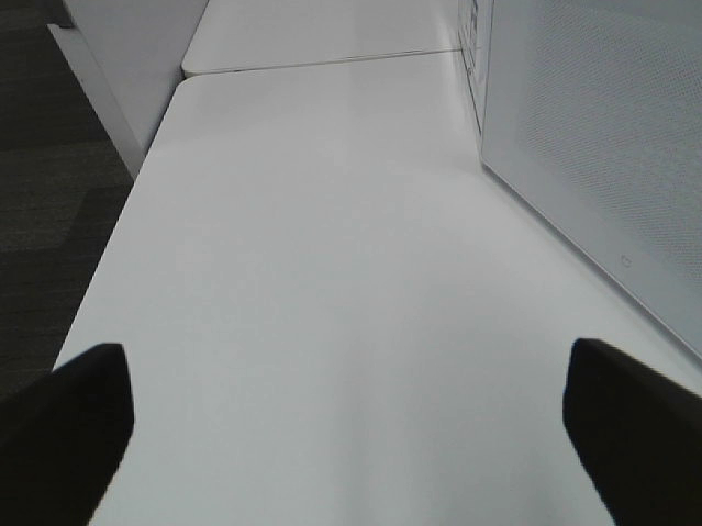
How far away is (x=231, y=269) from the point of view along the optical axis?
47.8cm

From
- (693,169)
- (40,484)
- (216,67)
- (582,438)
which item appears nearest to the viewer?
(40,484)

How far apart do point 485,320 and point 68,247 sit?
4.542 ft

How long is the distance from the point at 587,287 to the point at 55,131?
1955 millimetres

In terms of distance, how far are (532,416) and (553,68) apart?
0.789 feet

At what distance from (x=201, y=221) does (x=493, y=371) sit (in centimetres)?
30.4

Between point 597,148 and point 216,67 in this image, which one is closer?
point 597,148

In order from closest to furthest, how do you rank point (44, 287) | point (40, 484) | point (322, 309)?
point (40, 484)
point (322, 309)
point (44, 287)

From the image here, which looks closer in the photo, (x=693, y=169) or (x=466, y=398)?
(x=693, y=169)

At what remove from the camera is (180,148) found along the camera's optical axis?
1.988ft

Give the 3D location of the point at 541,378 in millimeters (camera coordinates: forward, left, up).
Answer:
(380, -131, -79)

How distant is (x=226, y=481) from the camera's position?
0.358m

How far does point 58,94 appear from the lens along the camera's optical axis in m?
2.049

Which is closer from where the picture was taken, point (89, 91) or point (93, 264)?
point (89, 91)

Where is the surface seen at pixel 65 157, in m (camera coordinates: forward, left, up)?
(1.770, 0.932, 0.345)

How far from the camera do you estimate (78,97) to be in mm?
2019

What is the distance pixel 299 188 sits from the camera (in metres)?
0.539

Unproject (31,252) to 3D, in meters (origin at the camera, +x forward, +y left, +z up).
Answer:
(1.494, 0.874, 0.031)

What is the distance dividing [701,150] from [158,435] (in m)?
0.381

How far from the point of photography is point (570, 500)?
0.328m

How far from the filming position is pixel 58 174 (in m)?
1.715

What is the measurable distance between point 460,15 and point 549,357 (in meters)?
0.447

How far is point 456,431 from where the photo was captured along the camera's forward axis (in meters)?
0.362
